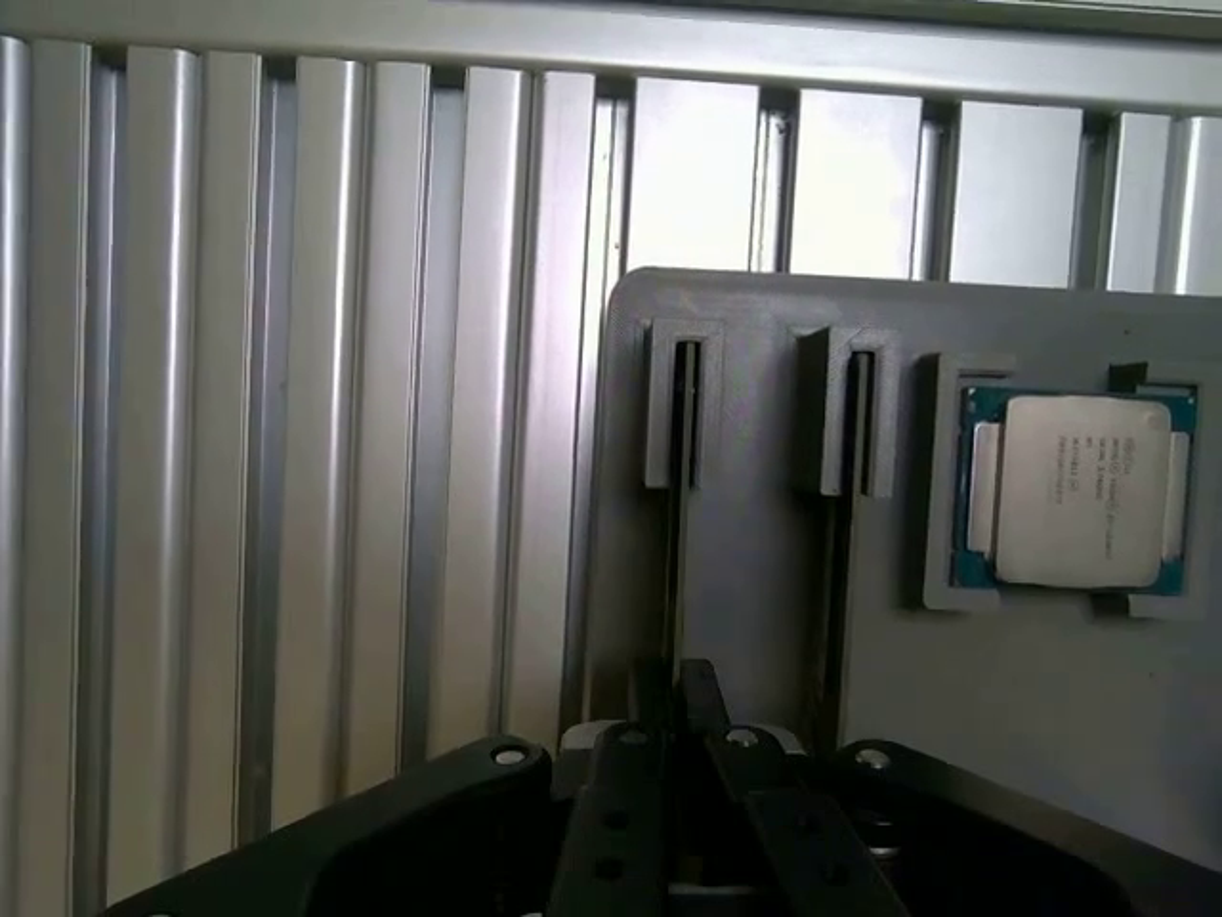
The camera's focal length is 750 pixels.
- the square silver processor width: 4.9 centimetres
